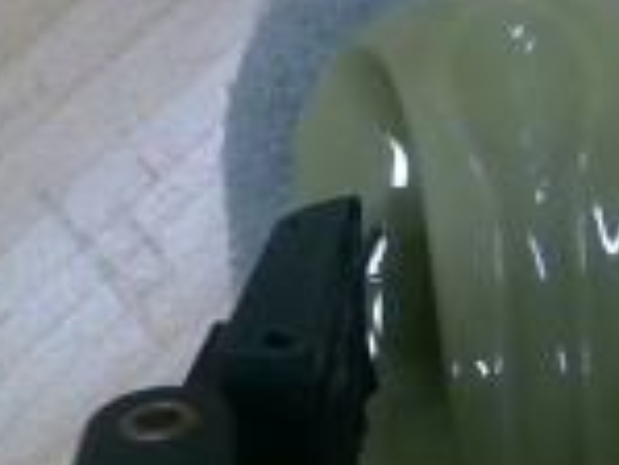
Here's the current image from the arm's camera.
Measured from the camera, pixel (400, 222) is 0.097 m away.
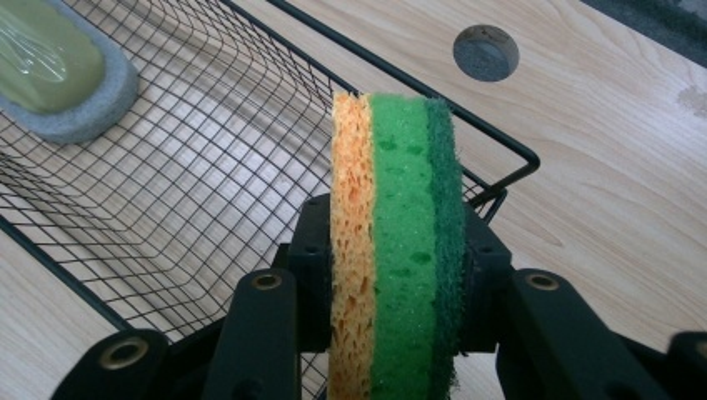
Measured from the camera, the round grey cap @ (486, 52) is 0.273 m away.
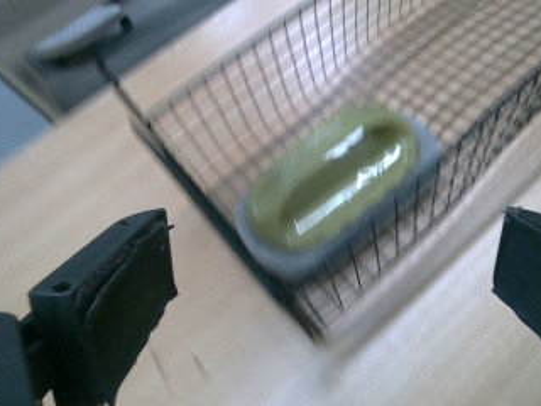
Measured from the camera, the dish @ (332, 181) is 0.203 m away.
